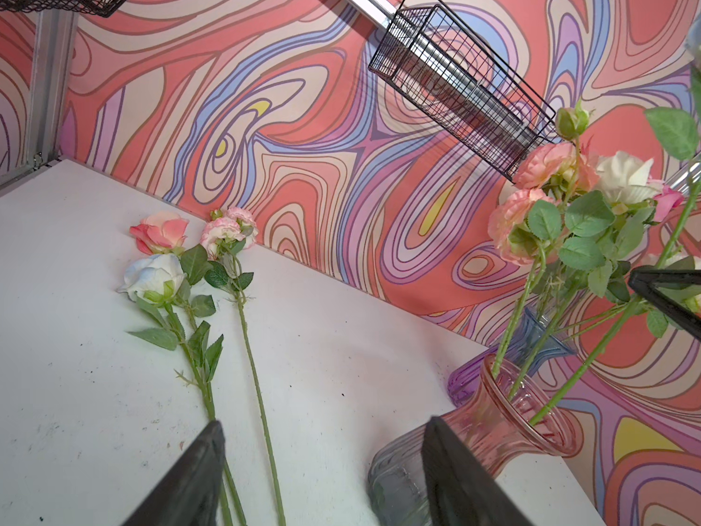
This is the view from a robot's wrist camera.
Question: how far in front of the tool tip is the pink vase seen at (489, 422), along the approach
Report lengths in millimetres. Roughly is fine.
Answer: 139

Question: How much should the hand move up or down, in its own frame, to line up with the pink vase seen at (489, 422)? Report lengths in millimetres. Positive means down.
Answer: 175

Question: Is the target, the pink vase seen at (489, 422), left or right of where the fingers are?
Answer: right

